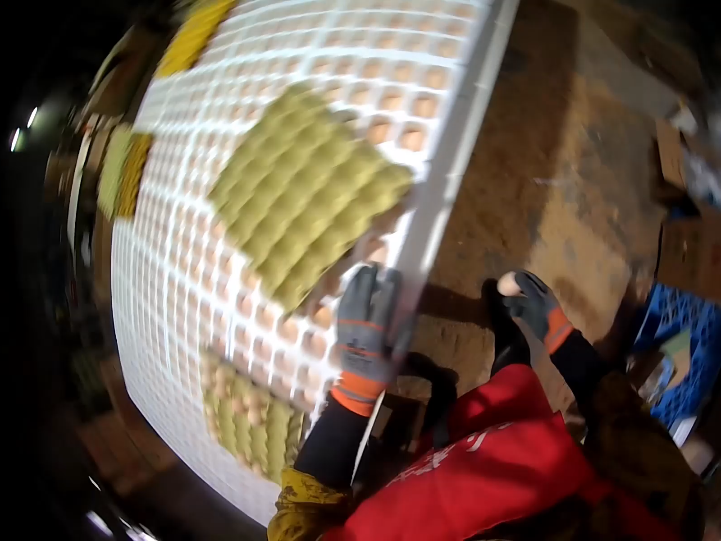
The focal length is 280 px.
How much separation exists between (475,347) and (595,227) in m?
0.84

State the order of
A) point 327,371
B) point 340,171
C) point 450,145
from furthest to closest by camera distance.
point 327,371 > point 450,145 > point 340,171

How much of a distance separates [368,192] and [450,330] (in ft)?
3.35

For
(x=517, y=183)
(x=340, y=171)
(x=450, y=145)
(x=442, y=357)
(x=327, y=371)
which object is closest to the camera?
(x=340, y=171)

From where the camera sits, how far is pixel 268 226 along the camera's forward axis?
42.8cm

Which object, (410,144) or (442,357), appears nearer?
(410,144)

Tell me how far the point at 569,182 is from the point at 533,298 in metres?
1.05

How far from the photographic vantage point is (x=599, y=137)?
897mm

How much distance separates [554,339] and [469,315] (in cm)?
86.6

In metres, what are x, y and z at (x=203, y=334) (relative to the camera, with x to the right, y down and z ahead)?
(-0.386, 0.147, 0.585)

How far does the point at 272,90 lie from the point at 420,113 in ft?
1.04

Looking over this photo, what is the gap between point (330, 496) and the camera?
0.878ft

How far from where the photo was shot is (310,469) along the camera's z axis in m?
0.31

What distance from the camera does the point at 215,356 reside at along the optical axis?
1.822ft

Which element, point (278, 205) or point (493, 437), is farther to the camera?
point (278, 205)

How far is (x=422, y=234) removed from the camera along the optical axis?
44.0 centimetres

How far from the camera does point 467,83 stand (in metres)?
0.39

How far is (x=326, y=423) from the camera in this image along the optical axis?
324 mm

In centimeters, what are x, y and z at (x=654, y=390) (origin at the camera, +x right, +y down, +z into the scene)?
(133.3, 57.5, 63.1)

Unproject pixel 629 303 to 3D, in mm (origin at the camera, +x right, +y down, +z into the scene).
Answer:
(1357, 164, 910)

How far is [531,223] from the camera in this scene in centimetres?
107.1

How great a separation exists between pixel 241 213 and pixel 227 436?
1.798 feet

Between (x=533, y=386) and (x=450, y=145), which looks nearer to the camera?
(x=450, y=145)
